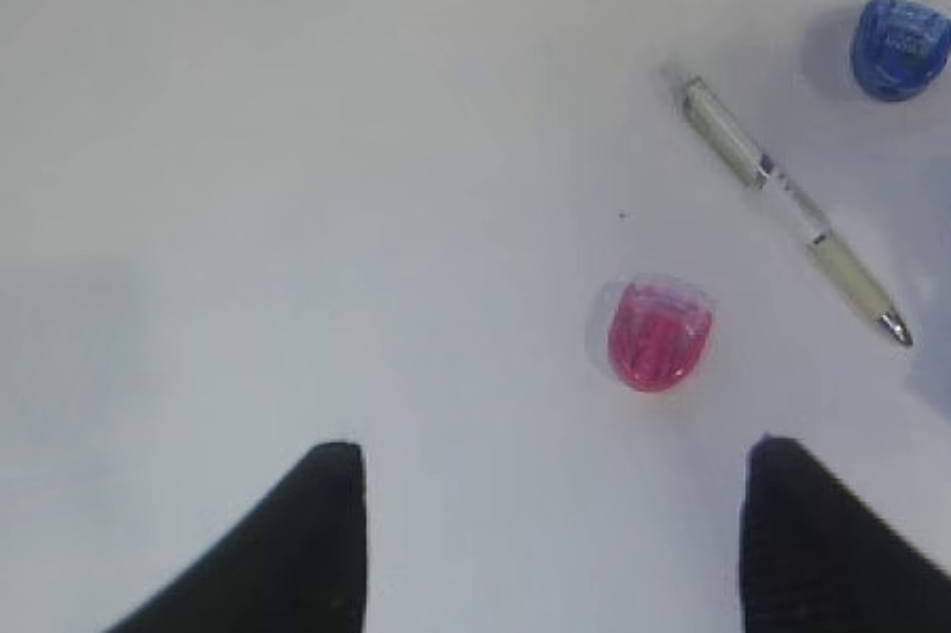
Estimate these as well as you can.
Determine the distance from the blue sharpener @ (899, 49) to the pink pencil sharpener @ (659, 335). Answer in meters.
0.155m
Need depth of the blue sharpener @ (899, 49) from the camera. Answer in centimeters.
43.0cm
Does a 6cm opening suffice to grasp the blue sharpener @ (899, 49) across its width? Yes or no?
Yes
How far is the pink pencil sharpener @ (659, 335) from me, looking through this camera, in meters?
0.409m
